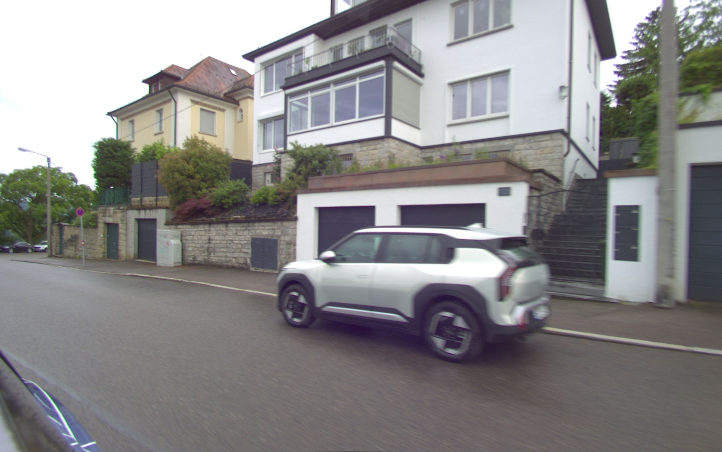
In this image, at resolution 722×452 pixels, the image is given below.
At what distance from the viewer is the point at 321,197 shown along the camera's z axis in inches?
468

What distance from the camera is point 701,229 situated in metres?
6.67

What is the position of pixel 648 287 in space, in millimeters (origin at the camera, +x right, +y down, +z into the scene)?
(5361, 1105, 6858)

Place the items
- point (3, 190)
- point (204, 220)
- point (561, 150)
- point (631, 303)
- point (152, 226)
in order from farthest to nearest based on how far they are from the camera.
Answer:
1. point (3, 190)
2. point (152, 226)
3. point (204, 220)
4. point (561, 150)
5. point (631, 303)

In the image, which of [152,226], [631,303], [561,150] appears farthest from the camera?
[152,226]

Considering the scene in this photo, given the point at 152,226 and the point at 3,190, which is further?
the point at 3,190

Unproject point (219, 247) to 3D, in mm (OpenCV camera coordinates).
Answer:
(-5514, 909, 15258)

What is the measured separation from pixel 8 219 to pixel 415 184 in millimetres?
69917

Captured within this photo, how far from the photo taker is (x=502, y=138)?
14.0 m

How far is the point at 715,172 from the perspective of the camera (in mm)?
6551

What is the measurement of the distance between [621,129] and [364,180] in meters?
26.5

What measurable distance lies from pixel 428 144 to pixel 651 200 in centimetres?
981

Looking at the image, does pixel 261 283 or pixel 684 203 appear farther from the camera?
pixel 261 283

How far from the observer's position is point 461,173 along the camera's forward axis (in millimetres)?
9303

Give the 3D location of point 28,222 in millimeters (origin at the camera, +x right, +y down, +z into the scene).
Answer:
(-53642, -380, 61541)

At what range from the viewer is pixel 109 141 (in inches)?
957

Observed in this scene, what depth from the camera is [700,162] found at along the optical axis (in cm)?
666

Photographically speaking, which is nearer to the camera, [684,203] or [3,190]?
[684,203]

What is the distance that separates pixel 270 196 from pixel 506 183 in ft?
29.2

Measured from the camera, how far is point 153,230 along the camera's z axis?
19479mm

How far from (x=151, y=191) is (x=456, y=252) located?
19.5 m

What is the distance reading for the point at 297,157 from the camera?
1434cm

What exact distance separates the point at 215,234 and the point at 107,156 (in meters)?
14.0
